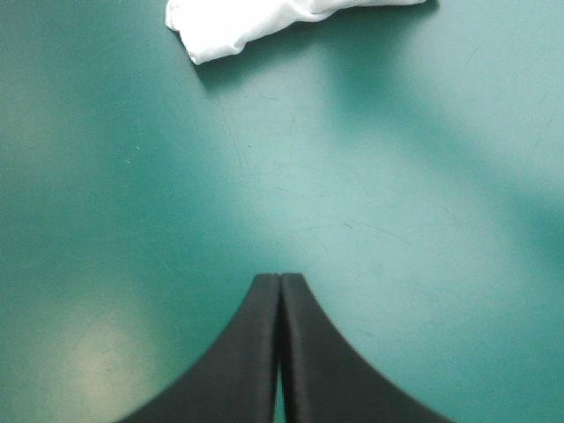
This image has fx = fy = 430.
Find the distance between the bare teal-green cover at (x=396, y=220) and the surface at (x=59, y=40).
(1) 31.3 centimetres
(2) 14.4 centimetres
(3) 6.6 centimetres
(1)

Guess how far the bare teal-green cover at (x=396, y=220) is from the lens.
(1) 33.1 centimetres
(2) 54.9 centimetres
(1)

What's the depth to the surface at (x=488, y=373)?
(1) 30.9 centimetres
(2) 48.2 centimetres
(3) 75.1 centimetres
(1)

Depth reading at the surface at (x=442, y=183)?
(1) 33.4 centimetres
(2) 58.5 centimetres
(1)

